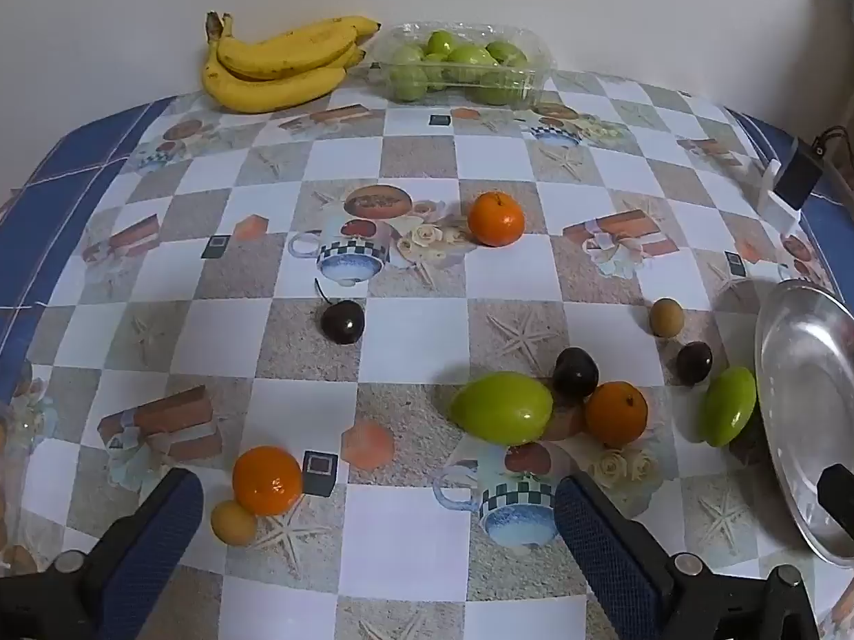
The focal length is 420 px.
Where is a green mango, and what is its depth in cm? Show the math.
Pixel: (503, 409)
Endpoints: (489, 441), (514, 372)
Span in the image = sqrt((514 - 489)^2 + (441 - 372)^2) = 73 px
Physical span: about 3.8 cm
Distance from the camera = focal length * physical span / span in the image = 420 * 3.8 / 73 = 21.9 cm
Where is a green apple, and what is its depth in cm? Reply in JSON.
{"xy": [441, 42], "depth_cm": 39.8}
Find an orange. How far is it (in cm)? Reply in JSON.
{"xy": [265, 473], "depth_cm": 20.1}
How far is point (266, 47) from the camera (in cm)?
38.4
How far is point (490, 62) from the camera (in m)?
0.360
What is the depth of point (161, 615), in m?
0.192
